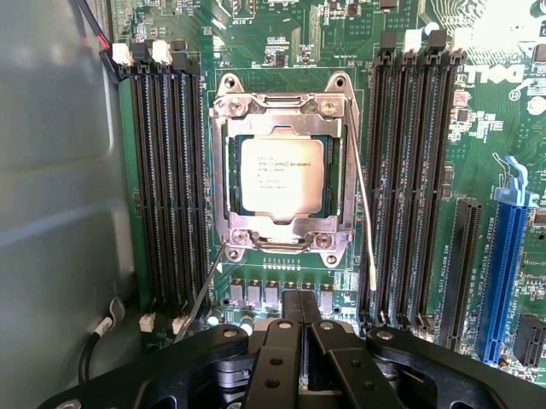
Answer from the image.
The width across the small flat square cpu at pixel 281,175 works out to 43 mm.
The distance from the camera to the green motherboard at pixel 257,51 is 169 mm.
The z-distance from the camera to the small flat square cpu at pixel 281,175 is 175 mm.
